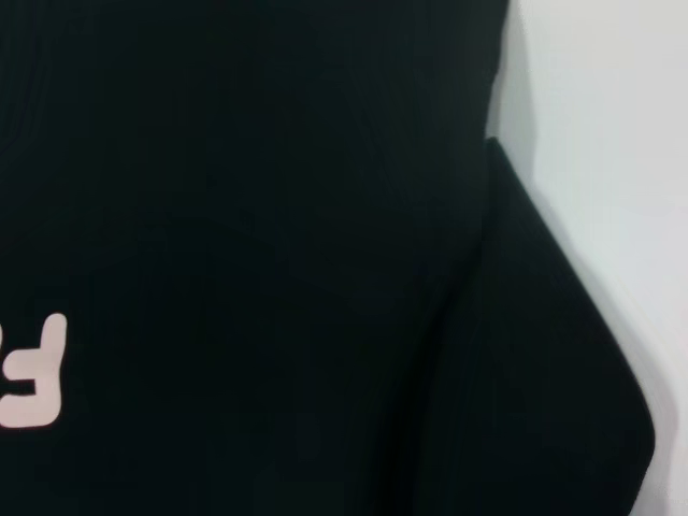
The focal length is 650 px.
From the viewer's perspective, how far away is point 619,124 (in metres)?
0.22

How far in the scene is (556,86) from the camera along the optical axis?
23.3 cm

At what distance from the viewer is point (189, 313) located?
10.19 inches

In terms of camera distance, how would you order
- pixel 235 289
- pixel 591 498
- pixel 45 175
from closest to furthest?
pixel 591 498 < pixel 235 289 < pixel 45 175

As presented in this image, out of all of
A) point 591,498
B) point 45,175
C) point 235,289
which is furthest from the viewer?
point 45,175

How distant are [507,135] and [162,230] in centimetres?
14.7

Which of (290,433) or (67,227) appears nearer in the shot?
(290,433)

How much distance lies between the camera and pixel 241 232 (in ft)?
0.86

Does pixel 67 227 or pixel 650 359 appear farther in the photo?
pixel 67 227

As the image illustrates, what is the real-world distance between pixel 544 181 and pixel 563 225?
0.02m

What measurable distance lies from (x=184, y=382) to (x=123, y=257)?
6.7 cm

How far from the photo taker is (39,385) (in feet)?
0.90

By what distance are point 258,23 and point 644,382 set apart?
0.22m

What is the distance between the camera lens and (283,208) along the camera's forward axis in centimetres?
25.9

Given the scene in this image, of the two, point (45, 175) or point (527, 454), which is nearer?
point (527, 454)

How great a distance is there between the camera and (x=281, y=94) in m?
0.28

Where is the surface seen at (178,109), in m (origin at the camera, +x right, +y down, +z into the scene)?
(-0.079, -0.069, 0.300)

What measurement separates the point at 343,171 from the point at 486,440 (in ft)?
0.37

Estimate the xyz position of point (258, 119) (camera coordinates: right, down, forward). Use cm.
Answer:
(-3.9, -6.0, 28.0)

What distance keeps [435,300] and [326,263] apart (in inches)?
1.79

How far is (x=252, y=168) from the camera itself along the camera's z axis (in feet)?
0.89

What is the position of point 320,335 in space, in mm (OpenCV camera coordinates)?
(-11, 28, 234)

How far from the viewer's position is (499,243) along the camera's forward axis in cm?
22.1
